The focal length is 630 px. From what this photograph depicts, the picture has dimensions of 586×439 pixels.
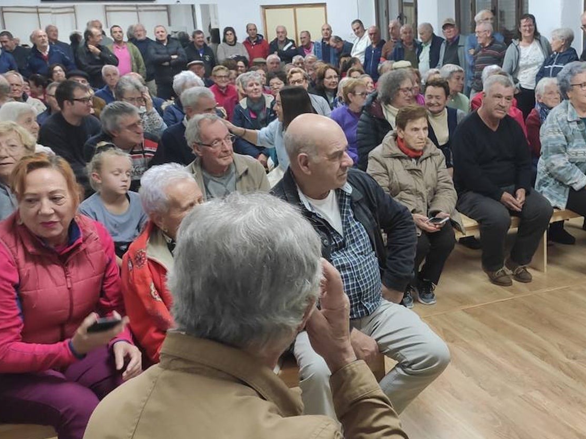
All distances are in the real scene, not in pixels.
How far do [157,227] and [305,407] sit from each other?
784 mm

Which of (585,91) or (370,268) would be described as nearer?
(370,268)

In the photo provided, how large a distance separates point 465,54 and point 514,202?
17.2 ft

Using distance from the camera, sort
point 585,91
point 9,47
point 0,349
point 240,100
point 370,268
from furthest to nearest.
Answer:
1. point 9,47
2. point 240,100
3. point 585,91
4. point 370,268
5. point 0,349

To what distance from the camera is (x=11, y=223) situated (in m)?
1.95

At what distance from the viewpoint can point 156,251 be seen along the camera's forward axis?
2092 mm

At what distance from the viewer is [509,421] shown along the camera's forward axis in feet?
7.88

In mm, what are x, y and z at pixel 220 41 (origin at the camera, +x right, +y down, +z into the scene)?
(-1487, -3630, 12827)

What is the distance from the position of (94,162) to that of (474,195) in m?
2.28

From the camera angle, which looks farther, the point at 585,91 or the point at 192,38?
the point at 192,38

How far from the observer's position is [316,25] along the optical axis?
13457 millimetres

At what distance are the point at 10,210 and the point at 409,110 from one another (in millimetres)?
2094

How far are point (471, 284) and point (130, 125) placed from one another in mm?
2211

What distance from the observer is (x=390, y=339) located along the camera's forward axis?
7.17ft

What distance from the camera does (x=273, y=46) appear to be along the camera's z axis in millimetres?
11316

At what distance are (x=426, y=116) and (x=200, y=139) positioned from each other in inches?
51.9

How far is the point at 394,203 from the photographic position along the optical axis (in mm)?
2487

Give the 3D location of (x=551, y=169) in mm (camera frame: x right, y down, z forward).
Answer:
(1626, -317, 3938)

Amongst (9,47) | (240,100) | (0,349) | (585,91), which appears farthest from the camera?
(9,47)

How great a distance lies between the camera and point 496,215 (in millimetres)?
3723

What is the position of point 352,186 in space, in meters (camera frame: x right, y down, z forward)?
(0.22, -0.12, 2.34)

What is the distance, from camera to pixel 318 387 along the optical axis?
2015mm

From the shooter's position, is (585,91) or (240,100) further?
(240,100)
